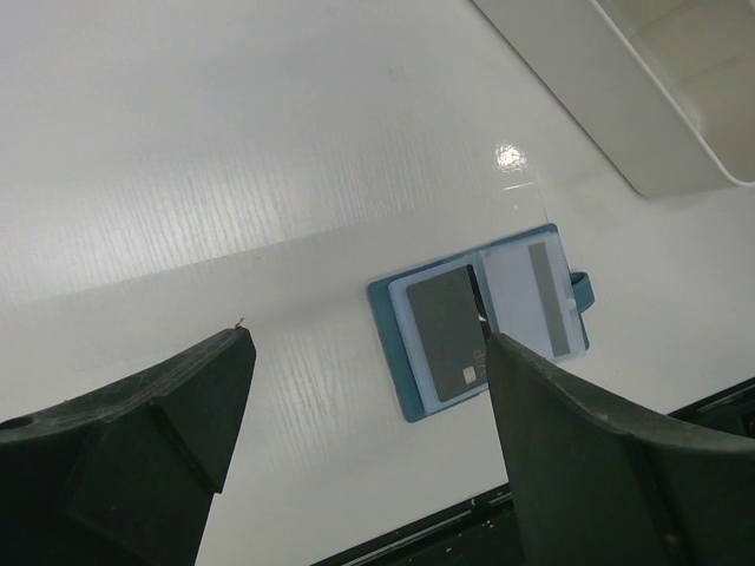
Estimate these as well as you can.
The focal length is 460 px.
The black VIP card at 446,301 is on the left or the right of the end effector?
The answer is right.
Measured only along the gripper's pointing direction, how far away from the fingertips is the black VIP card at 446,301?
About 0.115 meters along the axis.
